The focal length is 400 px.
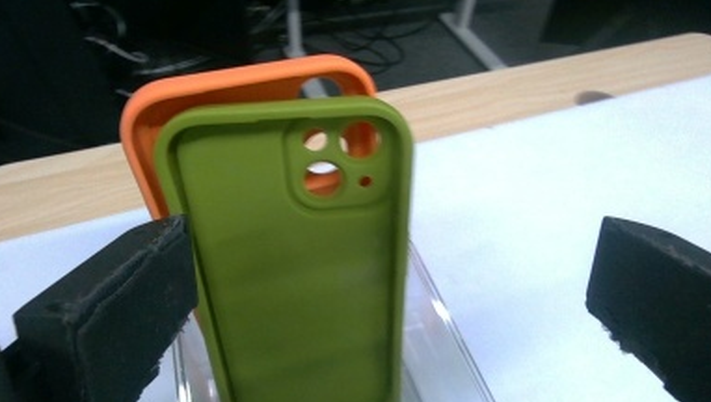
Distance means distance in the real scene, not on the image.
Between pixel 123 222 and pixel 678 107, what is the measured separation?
481mm

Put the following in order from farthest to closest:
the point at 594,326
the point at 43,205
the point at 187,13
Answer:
the point at 187,13, the point at 43,205, the point at 594,326

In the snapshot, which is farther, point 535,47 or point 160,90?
point 535,47

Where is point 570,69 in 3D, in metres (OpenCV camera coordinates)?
(0.239, -0.146, 0.446)

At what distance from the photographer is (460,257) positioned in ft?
0.842

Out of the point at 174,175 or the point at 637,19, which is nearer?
the point at 174,175

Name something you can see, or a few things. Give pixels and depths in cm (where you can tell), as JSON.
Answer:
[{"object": "green phone case", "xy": [300, 280], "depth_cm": 14.7}, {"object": "orange phone case", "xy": [231, 92], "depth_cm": 11.4}, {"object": "clear slotted rack", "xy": [445, 361]}]

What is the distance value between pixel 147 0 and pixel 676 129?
1.447 metres

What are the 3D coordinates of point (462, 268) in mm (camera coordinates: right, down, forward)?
(67, 42, 251)

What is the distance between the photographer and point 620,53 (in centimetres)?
47.3

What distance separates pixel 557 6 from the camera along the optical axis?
4.665 feet

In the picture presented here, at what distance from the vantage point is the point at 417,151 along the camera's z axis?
0.318 m

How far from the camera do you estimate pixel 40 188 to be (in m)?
0.304

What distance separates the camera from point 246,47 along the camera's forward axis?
54.14 inches

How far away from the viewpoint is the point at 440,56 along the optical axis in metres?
1.705

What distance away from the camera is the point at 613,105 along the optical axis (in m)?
0.371

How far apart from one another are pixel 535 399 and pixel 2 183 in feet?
1.293
